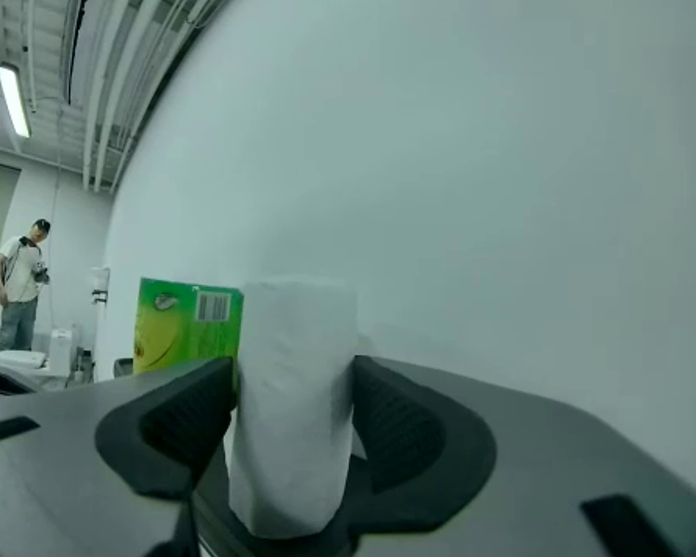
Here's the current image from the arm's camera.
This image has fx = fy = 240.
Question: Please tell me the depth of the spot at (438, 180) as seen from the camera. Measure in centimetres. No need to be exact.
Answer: 13 cm, roughly.

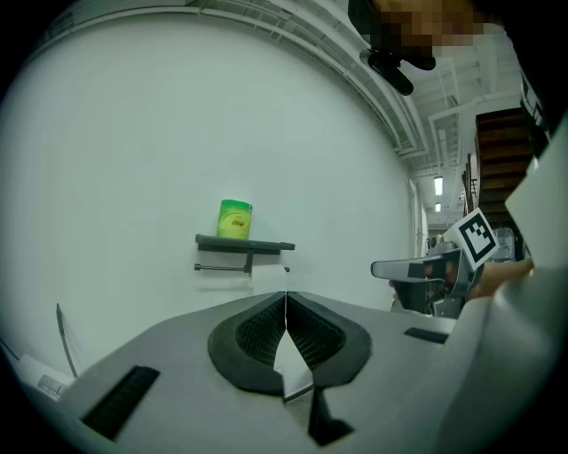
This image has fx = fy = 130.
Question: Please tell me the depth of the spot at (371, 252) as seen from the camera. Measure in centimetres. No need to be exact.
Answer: 90 cm, roughly.

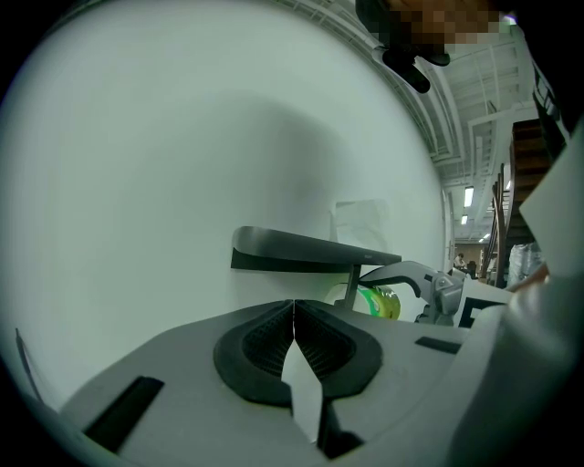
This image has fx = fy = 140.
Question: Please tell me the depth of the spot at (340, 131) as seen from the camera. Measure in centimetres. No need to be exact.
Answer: 28 cm, roughly.

